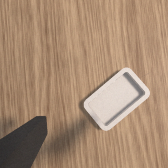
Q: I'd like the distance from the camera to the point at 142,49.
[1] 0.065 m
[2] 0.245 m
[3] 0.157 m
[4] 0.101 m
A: 2
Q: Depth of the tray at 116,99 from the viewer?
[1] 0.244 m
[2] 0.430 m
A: 1
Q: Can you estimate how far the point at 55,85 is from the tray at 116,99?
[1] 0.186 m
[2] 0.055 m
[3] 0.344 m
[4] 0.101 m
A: 4
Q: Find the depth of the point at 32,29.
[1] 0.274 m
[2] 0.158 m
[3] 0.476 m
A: 1
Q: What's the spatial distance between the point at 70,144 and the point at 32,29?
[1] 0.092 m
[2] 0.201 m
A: 2
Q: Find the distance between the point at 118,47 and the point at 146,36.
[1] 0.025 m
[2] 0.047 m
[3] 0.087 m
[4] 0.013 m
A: 2
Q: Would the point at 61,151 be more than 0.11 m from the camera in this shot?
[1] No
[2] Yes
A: 2
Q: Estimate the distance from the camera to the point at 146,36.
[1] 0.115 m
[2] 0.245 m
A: 2
